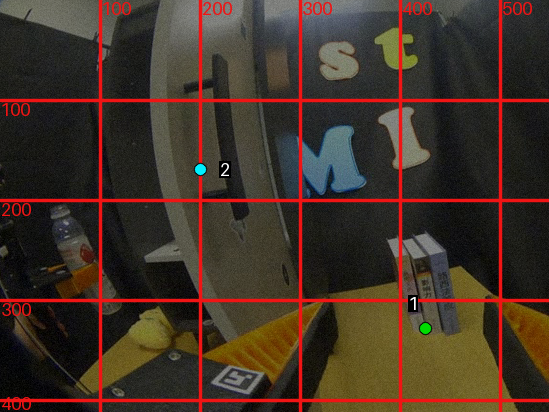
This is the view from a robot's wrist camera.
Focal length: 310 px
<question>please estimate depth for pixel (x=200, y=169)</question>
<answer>About 9.8in.</answer>
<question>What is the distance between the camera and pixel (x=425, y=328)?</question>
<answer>About 23.6in.</answer>
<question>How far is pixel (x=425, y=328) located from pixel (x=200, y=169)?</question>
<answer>About 25.0in.</answer>
